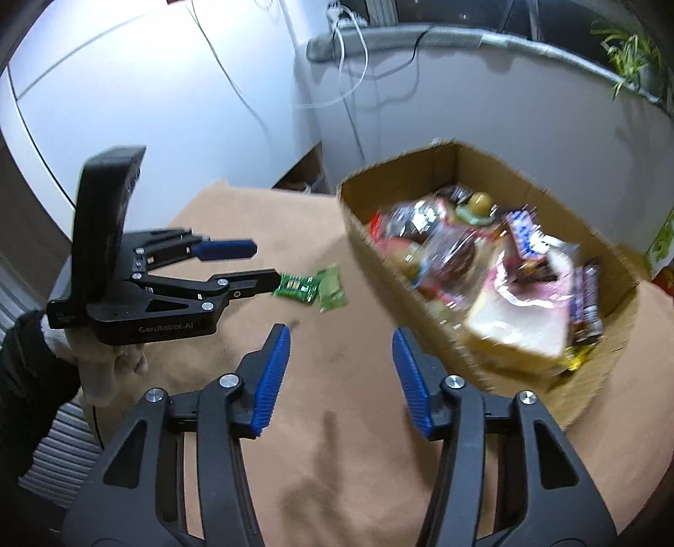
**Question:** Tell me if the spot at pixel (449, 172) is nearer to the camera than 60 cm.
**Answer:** Yep.

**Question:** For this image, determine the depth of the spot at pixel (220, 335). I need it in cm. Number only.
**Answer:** 23.2

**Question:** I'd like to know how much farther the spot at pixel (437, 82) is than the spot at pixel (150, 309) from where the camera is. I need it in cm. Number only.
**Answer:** 32.3

